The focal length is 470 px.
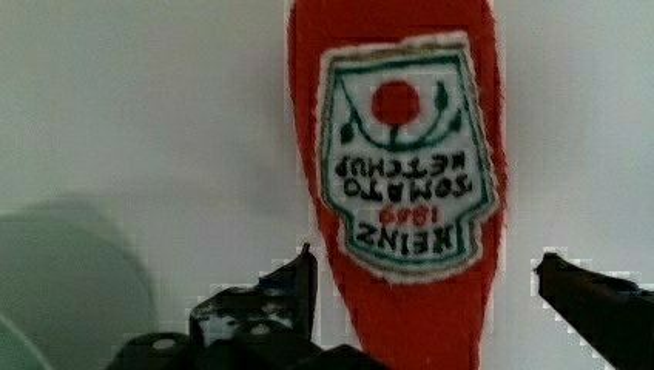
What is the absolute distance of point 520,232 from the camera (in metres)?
0.19

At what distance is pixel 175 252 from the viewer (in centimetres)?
19.5

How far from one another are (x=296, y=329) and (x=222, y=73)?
0.394 ft

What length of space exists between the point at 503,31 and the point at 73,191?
0.601 ft

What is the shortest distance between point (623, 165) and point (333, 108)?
12.5cm

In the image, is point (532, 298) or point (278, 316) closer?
point (278, 316)

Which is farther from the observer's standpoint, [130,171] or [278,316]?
[130,171]

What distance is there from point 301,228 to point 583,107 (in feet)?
0.41

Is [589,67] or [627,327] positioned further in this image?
[589,67]

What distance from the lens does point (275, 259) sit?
0.20 metres

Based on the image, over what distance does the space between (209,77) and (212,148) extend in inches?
1.13

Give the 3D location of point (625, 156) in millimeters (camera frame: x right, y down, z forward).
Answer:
(116, -9, 190)

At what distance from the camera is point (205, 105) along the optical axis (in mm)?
193

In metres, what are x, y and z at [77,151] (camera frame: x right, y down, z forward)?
(-0.102, -0.011, 0.190)

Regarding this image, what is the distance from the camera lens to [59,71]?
0.19 meters

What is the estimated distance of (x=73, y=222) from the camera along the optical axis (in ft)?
0.63

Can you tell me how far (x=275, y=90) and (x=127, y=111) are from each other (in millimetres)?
60

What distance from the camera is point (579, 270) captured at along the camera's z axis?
150 millimetres

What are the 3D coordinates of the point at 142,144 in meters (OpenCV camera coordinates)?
(-0.077, -0.014, 0.192)

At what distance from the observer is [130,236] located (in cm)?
19.3

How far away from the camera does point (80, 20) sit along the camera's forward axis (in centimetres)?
19.1
